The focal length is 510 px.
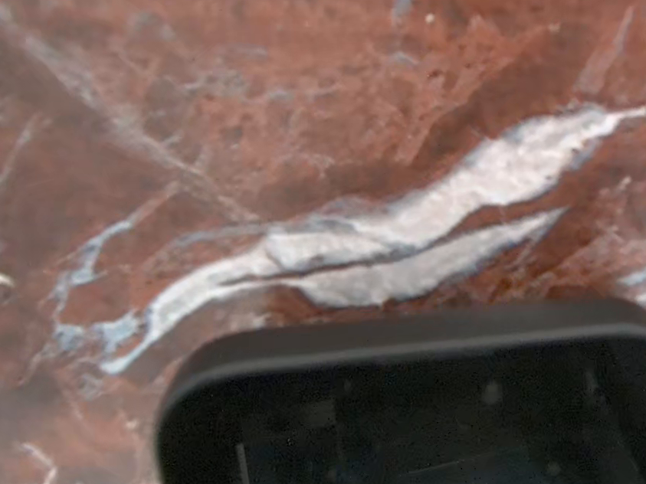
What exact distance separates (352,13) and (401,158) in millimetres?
22

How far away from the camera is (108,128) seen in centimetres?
9.2

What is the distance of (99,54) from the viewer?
88 mm

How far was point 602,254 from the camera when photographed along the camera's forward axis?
3.09 inches

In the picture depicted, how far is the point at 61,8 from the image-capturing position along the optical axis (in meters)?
0.087

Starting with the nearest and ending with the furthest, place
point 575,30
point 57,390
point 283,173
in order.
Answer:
point 575,30 < point 283,173 < point 57,390

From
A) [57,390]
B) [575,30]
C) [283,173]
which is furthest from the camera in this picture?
[57,390]

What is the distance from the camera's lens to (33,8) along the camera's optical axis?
0.088 metres

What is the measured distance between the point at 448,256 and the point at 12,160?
0.242 feet

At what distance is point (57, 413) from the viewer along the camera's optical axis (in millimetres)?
117

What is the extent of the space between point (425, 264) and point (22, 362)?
0.077 metres

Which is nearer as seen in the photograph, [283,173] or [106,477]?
[283,173]

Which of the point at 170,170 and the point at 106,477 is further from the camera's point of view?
the point at 106,477

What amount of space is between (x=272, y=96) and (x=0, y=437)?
0.085 meters

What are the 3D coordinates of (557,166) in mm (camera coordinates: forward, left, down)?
(75, -37, -11)

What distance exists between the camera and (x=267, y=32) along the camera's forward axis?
0.080m

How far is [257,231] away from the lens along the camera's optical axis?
0.092 meters

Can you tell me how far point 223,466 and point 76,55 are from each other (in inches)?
2.56

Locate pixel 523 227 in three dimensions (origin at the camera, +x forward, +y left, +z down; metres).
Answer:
(0.080, -0.033, -0.002)

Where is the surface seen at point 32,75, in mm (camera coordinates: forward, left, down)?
(92, 44, -25)

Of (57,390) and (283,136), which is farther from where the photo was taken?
(57,390)

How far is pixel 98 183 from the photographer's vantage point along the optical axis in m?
0.097

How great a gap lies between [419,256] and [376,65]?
30 mm
